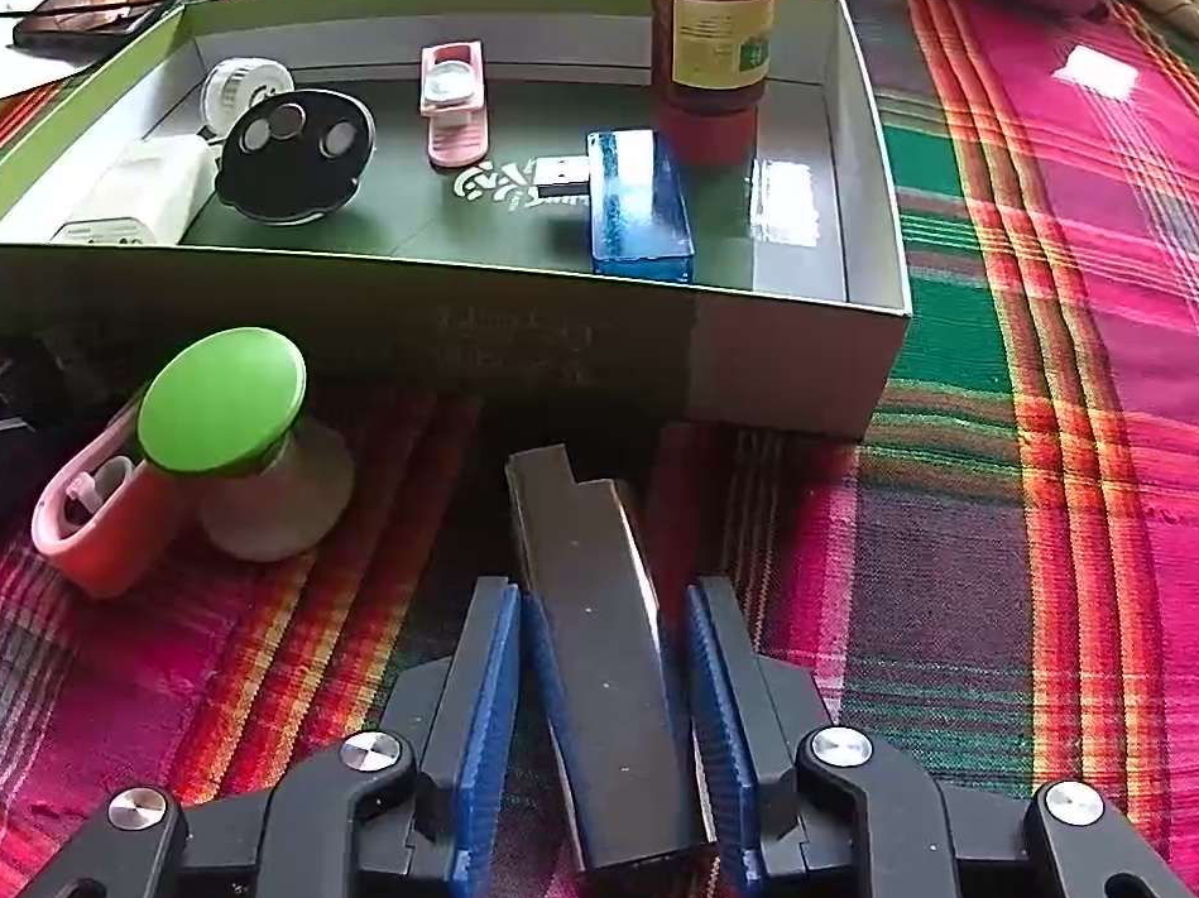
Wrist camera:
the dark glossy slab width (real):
0.02m
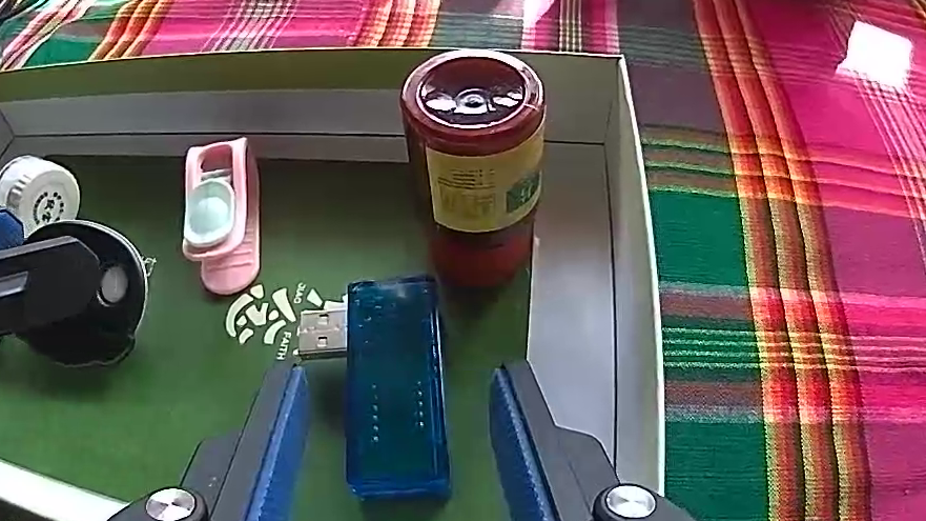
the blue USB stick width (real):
0.02m
